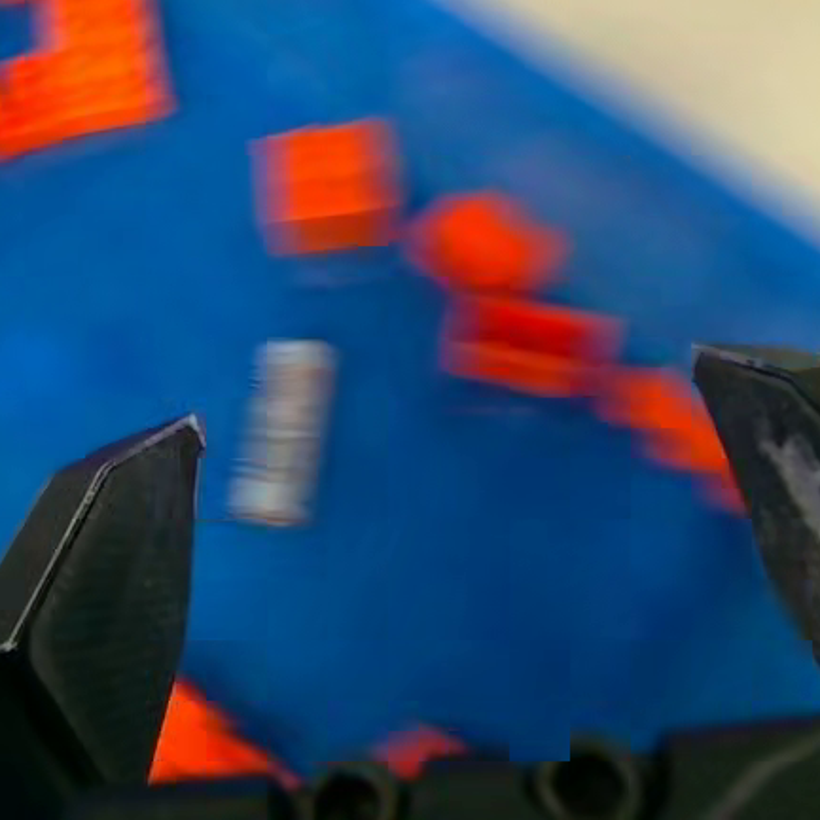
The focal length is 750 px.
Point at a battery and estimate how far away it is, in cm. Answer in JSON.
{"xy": [283, 430], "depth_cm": 18.2}
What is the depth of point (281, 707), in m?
0.158
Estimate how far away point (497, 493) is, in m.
0.180
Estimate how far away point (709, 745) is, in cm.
4.7
